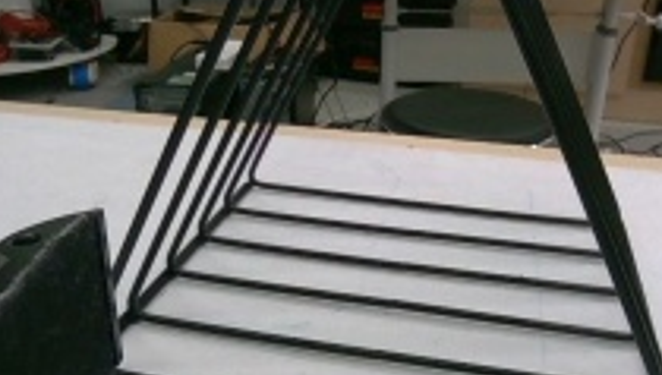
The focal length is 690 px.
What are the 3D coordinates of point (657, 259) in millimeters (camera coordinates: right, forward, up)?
(146, 301, -33)

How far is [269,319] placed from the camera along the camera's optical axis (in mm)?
259

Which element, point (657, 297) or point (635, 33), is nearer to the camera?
point (657, 297)

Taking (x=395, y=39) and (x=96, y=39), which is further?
(x=96, y=39)

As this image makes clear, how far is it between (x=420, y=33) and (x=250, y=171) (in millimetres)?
1593

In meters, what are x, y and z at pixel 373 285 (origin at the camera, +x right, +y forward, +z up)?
(0.018, 0.282, -0.041)

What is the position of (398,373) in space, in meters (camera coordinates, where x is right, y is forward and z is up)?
(0.023, 0.230, -0.063)

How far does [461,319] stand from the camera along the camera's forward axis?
0.260m

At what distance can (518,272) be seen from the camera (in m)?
0.291

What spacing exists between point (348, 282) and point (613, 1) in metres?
1.744

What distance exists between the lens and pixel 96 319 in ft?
0.299

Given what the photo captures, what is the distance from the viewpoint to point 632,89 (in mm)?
2452

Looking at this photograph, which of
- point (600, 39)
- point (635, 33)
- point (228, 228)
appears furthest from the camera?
point (635, 33)

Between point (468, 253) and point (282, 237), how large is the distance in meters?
0.085

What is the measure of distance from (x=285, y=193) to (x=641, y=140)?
7.431ft

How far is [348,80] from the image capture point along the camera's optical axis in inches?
117.68

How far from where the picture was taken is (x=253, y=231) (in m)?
0.325

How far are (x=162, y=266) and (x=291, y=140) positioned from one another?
16.5 centimetres

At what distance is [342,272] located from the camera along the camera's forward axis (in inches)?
11.43

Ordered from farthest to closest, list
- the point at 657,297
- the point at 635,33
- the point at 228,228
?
the point at 635,33 > the point at 228,228 > the point at 657,297

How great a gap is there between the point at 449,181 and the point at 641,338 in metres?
0.207

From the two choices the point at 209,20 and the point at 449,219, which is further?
the point at 209,20

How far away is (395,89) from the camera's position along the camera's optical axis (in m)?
1.931
